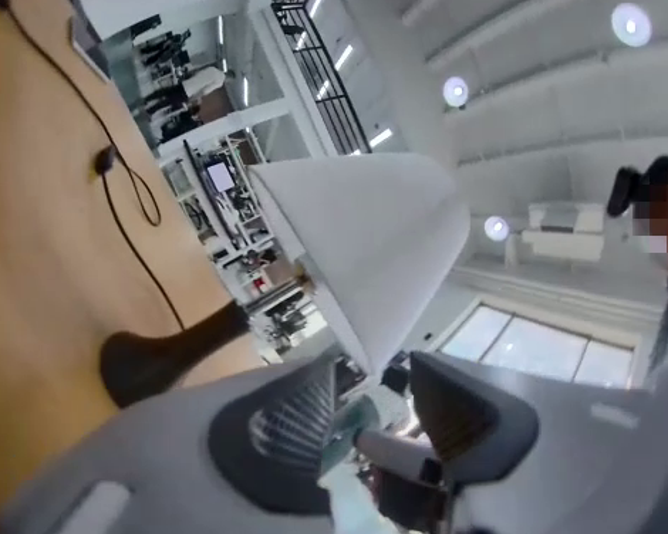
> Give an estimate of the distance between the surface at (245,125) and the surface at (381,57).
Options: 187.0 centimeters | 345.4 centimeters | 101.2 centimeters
345.4 centimeters
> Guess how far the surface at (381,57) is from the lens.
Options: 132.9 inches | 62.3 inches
132.9 inches
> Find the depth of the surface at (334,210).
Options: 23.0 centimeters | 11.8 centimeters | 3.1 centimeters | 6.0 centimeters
11.8 centimeters
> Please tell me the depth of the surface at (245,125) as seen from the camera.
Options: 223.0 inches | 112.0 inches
112.0 inches
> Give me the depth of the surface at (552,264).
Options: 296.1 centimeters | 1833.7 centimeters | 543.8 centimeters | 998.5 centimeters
296.1 centimeters
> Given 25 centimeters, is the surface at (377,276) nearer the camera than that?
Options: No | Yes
Yes
